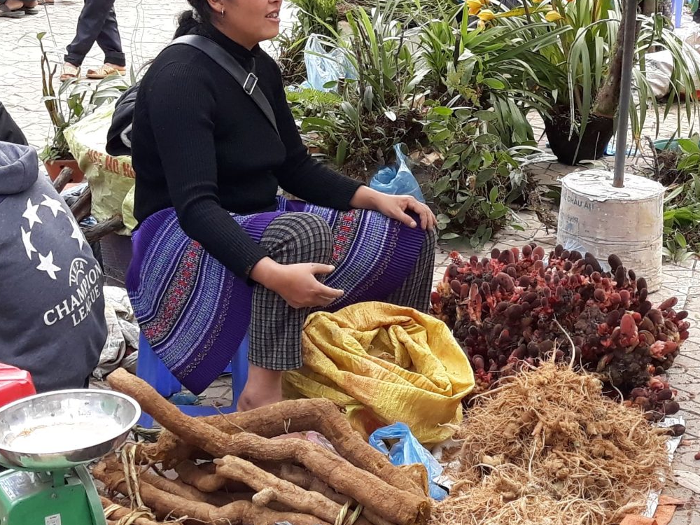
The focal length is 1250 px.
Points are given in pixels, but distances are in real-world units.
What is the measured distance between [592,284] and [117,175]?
69.3 inches

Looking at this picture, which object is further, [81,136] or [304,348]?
[81,136]

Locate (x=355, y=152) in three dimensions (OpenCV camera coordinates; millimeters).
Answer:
(30, -476, 5454)

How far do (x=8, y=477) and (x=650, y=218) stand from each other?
291 cm

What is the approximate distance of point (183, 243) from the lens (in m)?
3.69

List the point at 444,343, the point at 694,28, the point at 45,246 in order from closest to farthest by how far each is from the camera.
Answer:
the point at 45,246, the point at 444,343, the point at 694,28

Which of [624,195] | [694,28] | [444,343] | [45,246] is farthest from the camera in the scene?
[694,28]

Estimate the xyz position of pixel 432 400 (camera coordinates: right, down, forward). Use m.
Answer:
(0.25, 0.40, 3.68)

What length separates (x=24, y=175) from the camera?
128 inches

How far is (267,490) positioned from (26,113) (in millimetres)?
4650

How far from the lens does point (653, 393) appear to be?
3900 millimetres

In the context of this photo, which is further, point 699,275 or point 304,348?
point 699,275

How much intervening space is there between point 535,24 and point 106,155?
7.59 feet

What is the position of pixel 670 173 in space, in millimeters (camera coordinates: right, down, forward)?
(1551, -425, 5896)

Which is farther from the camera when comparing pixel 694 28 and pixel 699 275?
pixel 694 28

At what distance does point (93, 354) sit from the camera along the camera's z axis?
3.40 meters

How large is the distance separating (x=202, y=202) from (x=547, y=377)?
1.11m

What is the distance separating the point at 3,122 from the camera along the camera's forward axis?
4.17 m

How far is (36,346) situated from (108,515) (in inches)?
17.7

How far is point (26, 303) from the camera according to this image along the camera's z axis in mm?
3215

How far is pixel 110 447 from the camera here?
7.91 feet

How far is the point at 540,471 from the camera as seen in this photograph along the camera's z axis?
3413mm

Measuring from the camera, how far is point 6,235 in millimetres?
3161
